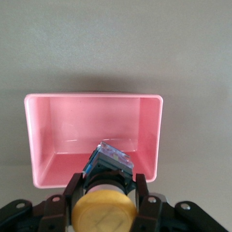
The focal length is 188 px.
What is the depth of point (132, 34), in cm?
25.3
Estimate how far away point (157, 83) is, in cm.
27.6
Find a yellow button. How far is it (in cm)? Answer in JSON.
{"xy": [104, 209], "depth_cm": 10.4}
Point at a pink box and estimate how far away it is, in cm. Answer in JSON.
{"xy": [93, 135], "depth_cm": 28.0}
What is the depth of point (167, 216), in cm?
10.7
